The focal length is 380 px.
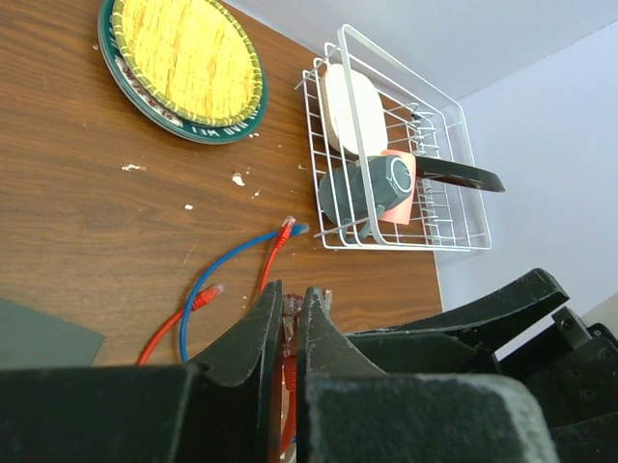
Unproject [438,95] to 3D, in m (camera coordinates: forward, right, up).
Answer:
(0.787, 0.260, 0.294)

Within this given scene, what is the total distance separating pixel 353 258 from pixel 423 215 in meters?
0.253

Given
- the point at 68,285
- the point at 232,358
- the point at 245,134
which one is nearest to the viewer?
the point at 232,358

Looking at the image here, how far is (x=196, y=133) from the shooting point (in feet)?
1.353

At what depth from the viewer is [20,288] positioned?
11.74 inches

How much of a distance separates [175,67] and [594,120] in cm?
68.3

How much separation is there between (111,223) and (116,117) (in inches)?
4.44

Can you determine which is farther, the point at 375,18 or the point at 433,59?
the point at 433,59

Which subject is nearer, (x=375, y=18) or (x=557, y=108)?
(x=375, y=18)

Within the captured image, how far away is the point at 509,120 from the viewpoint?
75.2cm

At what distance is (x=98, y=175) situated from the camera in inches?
14.07

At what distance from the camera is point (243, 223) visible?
461mm

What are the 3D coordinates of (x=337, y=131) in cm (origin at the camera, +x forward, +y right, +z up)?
(52.9, 3.1, 14.5)

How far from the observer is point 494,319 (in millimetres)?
183

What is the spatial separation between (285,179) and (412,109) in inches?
16.60

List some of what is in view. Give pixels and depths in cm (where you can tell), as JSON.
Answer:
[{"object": "red plug", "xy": [286, 311]}, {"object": "switch", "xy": [39, 333], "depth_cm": 28.0}]

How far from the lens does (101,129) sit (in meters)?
0.369

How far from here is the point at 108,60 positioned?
0.360 m
